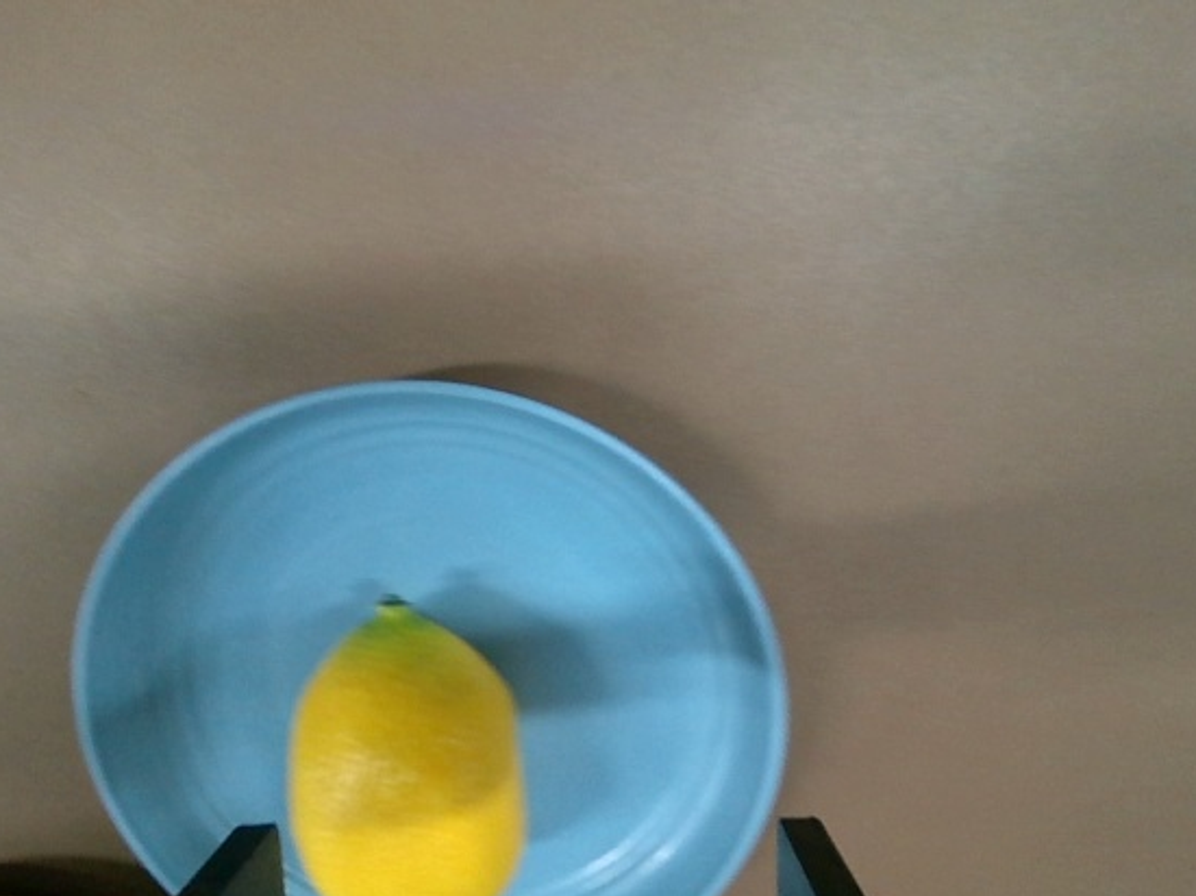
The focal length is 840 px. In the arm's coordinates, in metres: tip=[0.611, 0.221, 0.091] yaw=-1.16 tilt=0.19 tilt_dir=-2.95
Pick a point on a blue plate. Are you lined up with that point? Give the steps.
Blue plate: at (483, 505)
Going straight down, the gripper lands at: (559, 640)
Error right in the picture ~ -0.020 m
Error up in the picture ~ 0.041 m
Picture right, in the arm's axes = (cos(yaw), sin(yaw)) = (cos(-1.16), sin(-1.16)) = (0.399, -0.917)
Picture up, in the arm's axes = (-sin(yaw), cos(yaw)) = (0.917, 0.399)
Move = error right * picture right + error up * picture up = -0.020 * (0.399, -0.917) + 0.041 * (0.917, 0.399) = (0.030, 0.035) m
Goal = tip + move = (0.611, 0.221) + (0.030, 0.035) = (0.641, 0.256) m
Distance to move = sqrt(0.030**2 + 0.035**2) = 0.046 m
Lined up (within 0.02 m)? 0.046 >= 0.02, so no
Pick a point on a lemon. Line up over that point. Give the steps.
Lemon: at (405, 781)
Going straight down, the gripper lands at: (559, 640)
Error right in the picture ~ -0.033 m
Error up in the picture ~ -0.012 m
Picture right, in the arm's axes = (cos(yaw), sin(yaw)) = (cos(-1.16), sin(-1.16)) = (0.399, -0.917)
Picture up, in the arm's axes = (-sin(yaw), cos(yaw)) = (0.917, 0.399)
Move = error right * picture right + error up * picture up = -0.033 * (0.399, -0.917) + (-0.012) * (0.917, 0.399) = (-0.024, 0.025) m
Goal = tip + move = (0.611, 0.221) + (-0.024, 0.025) = (0.587, 0.246) m
Distance to move = sqrt((-0.024)**2 + 0.025**2) = 0.035 m
Lined up before the move (within 0.02 m)? 0.035 >= 0.02, so no
